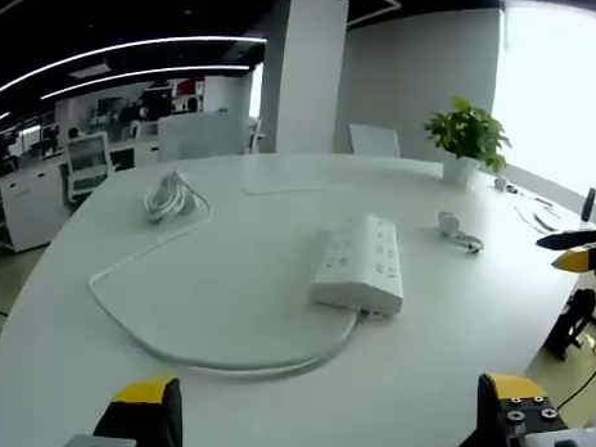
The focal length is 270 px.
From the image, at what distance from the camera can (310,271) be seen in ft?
1.058

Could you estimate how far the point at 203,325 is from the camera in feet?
0.743

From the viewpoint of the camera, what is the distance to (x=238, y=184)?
0.681 m

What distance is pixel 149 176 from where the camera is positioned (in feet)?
2.525

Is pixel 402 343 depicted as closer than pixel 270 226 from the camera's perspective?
Yes

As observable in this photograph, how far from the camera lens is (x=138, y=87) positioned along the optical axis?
402.2 cm

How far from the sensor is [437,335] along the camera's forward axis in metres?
0.221

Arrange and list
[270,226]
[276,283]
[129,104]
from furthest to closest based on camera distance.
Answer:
[129,104] → [270,226] → [276,283]

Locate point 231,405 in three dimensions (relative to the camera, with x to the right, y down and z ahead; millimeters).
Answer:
(-49, 124, 154)

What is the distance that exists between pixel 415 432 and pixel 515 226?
0.684 m

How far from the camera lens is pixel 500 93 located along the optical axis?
5.674ft

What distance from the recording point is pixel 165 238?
0.386 m

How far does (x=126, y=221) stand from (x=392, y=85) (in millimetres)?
3380

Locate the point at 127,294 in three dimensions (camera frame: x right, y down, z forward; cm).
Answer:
(-19.2, 7.3, 25.3)

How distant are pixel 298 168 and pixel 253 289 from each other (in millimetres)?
656

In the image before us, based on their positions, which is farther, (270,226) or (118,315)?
(270,226)

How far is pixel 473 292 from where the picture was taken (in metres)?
0.289

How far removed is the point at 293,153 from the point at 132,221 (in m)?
0.880

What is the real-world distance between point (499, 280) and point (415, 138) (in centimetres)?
282.2

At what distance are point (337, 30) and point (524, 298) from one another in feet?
11.362

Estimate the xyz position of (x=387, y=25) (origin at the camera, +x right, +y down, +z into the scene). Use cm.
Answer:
(110.7, -274.1, 281.5)

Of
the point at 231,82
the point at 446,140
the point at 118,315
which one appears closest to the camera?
the point at 118,315

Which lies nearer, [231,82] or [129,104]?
[129,104]
